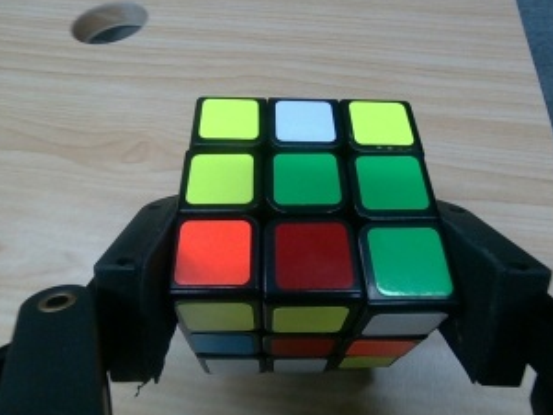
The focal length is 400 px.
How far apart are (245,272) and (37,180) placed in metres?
0.152

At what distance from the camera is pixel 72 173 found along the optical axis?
18.0 cm

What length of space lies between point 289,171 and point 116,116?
151mm

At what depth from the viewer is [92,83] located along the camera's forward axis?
0.711 feet

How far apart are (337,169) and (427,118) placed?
130mm

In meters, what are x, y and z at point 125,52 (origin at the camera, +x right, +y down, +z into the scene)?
(-0.089, -0.092, 0.232)

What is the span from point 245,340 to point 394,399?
66 mm

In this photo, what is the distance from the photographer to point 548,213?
6.30 inches

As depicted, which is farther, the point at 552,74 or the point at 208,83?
the point at 552,74

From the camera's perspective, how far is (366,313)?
0.072 m

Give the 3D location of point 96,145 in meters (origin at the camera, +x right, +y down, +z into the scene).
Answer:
(-0.087, -0.030, 0.189)

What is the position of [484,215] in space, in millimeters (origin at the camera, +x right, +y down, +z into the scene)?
(82, 3, 160)

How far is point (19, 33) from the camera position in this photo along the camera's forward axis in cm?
24.9

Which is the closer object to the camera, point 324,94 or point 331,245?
point 331,245

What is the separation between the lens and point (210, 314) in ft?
0.240

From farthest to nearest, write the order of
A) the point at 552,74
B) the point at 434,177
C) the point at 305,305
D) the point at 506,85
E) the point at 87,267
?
the point at 552,74 > the point at 506,85 > the point at 434,177 > the point at 87,267 > the point at 305,305

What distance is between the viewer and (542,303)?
65 mm

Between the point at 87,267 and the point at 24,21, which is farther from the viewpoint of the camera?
the point at 24,21

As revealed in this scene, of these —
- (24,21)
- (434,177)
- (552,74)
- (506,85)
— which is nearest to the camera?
(434,177)

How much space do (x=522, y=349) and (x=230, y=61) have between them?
199 millimetres

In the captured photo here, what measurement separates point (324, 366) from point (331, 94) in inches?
5.61

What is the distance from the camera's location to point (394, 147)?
0.086 m

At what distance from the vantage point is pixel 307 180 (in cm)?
8.0
